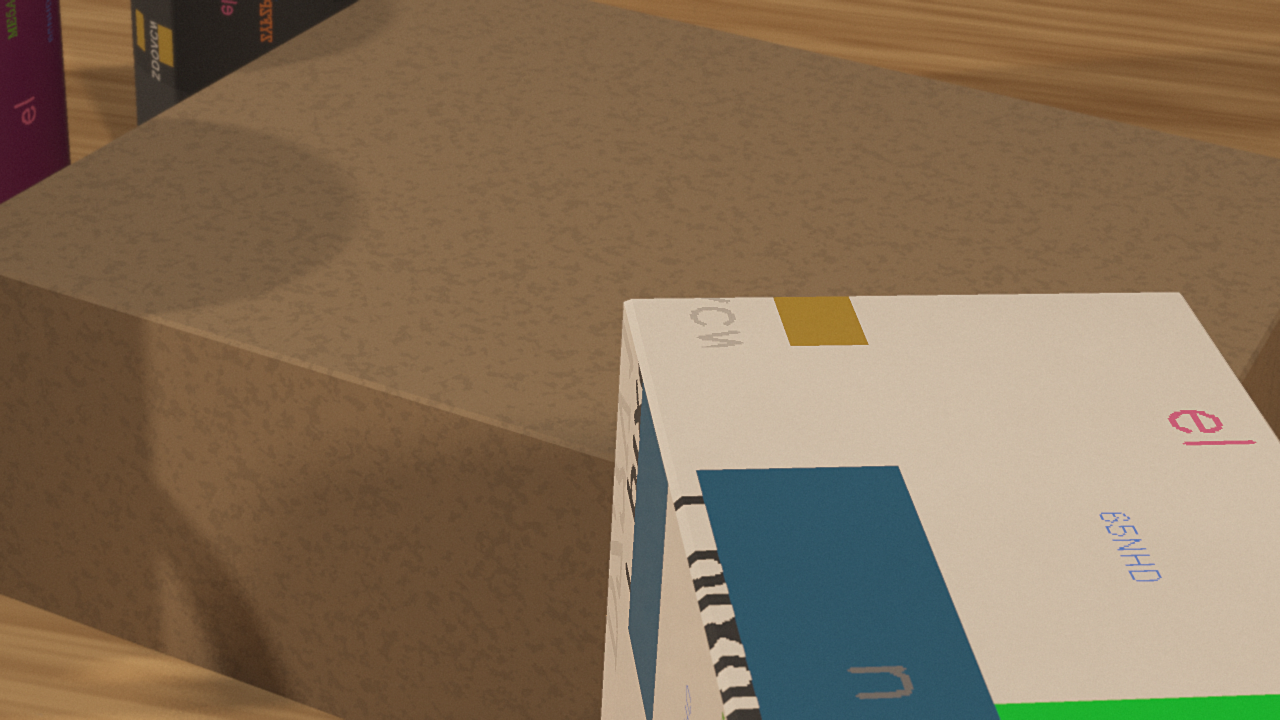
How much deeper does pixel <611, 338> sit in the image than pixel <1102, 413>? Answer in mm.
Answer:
185 mm
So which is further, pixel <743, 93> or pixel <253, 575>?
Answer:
pixel <743, 93>
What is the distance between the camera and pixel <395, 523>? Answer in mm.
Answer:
440 mm
